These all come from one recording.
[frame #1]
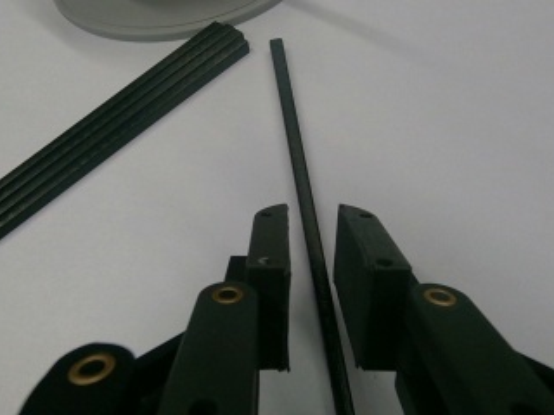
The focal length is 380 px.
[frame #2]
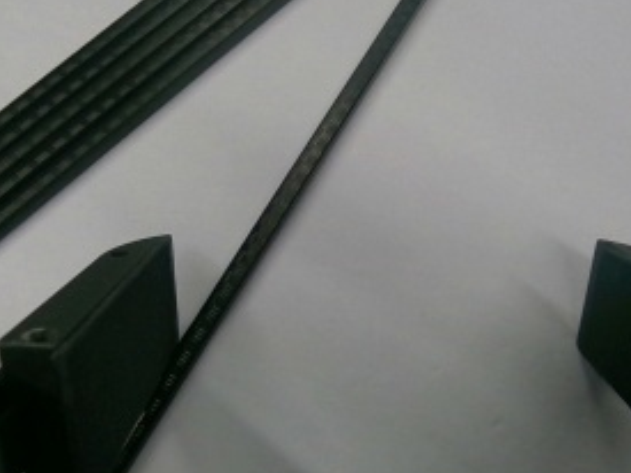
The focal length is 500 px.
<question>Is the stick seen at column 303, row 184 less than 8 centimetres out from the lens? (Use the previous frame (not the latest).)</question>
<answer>no</answer>
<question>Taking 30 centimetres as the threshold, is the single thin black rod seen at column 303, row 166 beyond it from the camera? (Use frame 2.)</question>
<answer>no</answer>
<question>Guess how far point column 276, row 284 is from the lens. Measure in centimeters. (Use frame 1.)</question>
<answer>7.4 centimetres</answer>
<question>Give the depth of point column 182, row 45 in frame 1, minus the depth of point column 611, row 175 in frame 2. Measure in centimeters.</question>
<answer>5.9 centimetres</answer>
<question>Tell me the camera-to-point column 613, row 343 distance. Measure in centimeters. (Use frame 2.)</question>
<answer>8.0 centimetres</answer>
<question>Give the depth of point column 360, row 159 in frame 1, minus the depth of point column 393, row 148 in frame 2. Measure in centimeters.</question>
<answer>2.4 centimetres</answer>
